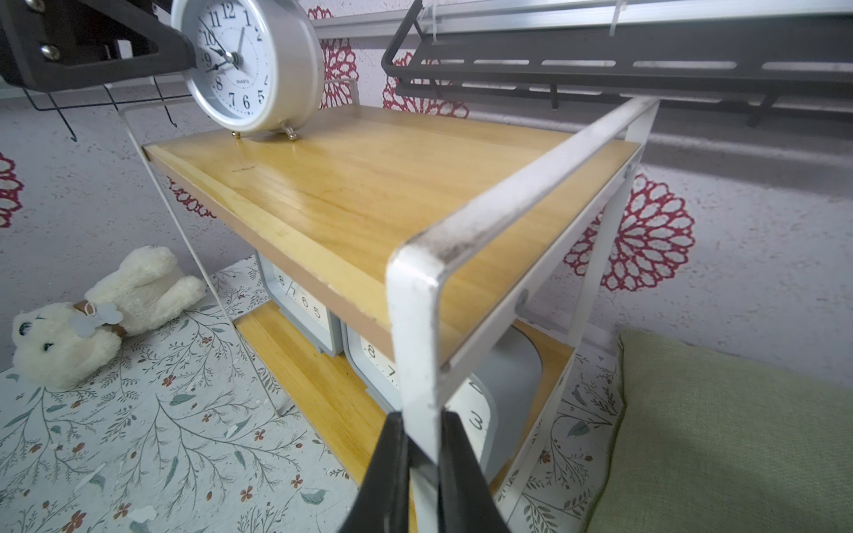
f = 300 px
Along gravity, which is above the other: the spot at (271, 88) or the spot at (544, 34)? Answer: The spot at (544, 34).
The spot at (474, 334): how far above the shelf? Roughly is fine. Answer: ~0 millimeters.
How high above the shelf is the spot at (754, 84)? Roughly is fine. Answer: ~29 millimeters.
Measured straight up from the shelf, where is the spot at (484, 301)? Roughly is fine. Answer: ~0 millimeters.
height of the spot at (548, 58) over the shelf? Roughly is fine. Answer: ~37 millimeters.
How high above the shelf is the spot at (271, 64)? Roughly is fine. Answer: ~47 millimeters.
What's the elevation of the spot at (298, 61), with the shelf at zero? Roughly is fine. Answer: ~47 millimeters.
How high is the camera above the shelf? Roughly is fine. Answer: ~57 millimeters.
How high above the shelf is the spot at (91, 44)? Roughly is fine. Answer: ~58 millimeters.
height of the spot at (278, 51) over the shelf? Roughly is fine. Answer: ~53 millimeters.
